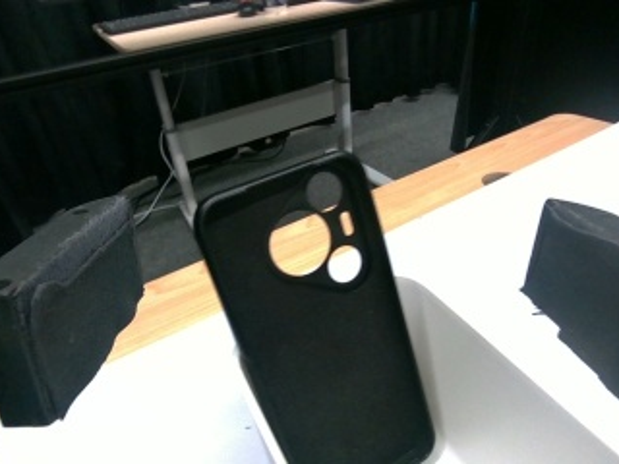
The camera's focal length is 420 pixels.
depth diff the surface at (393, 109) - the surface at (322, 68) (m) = 0.46
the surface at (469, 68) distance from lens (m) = 1.40
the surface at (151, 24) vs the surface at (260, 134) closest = surface at (151, 24)
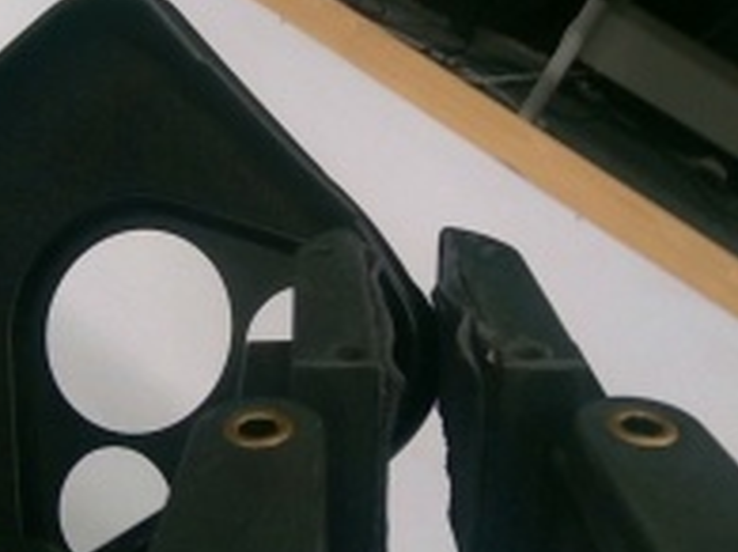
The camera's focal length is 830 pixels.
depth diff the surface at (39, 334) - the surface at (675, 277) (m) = -0.34
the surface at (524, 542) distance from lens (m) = 0.08
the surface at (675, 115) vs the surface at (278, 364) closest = surface at (278, 364)
